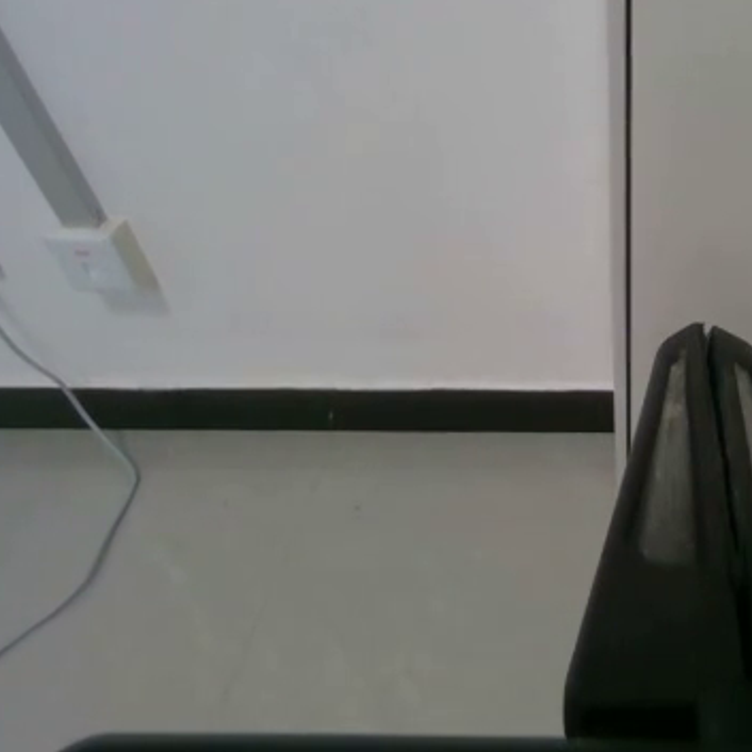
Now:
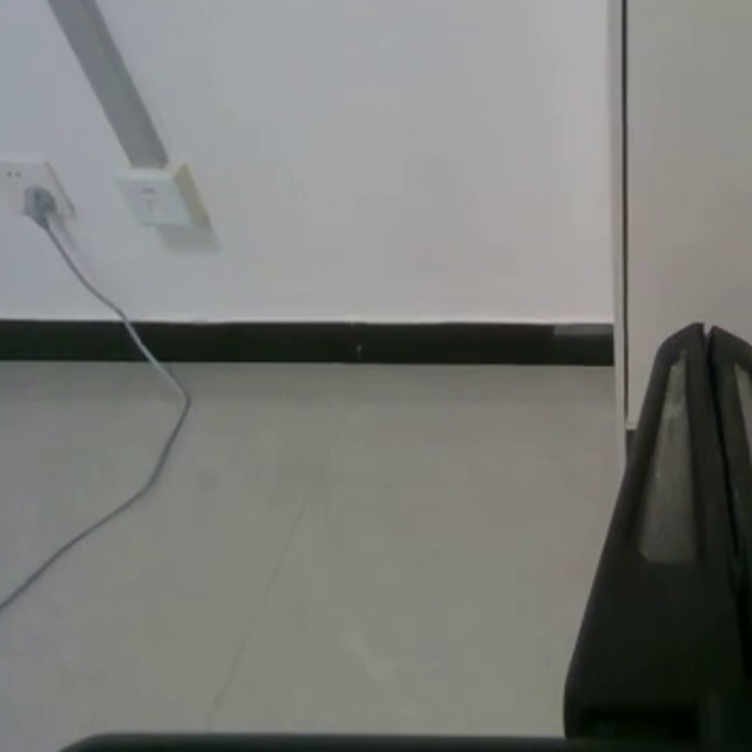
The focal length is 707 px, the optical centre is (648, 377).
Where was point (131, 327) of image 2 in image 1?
[70, 393]
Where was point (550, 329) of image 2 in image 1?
[546, 395]
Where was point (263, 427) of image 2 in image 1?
[219, 509]
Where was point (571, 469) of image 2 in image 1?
[566, 563]
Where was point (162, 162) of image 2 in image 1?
[98, 220]
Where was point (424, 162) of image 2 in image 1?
[398, 220]
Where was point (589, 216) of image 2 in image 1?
[586, 277]
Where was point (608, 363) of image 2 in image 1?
[609, 428]
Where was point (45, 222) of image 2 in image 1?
out of view
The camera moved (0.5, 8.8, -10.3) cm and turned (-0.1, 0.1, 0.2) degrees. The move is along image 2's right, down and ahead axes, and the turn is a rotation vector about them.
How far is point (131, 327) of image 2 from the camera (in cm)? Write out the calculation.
In image 1: (70, 393)
Lens distortion: small
With the camera's turn undone = (70, 393) rotated by (0.1, -0.1, -0.2) degrees = (68, 394)
Shift in y = 394 − 327 = 67 px
Pixels from centre = 394 − 377 = 17 px
Depth = (focal length × move down − pixels from centre × move ahead) ÷ shift = (707 × 8.8 − 17 × (-10.3)) ÷ 67 = (6221.6 − (-175.1)) ÷ 67 = 6396.7 ÷ 67 = 95.5 cm
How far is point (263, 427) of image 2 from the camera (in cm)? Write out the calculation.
In image 1: (219, 509)
Lens distortion: small
With the camera's turn undone = (219, 509) rotated by (0.1, -0.1, -0.2) degrees = (218, 509)
Shift in y = 509 − 427 = 82 px
Pixels from centre = 509 − 377 = 132 px
Depth = (focal length × move down − pixels from centre × move ahead) ÷ shift = (707 × 8.8 − 132 × (-10.3)) ÷ 82 = (6221.6 − (-1359.6)) ÷ 82 = 7581.2 ÷ 82 = 92.5 cm
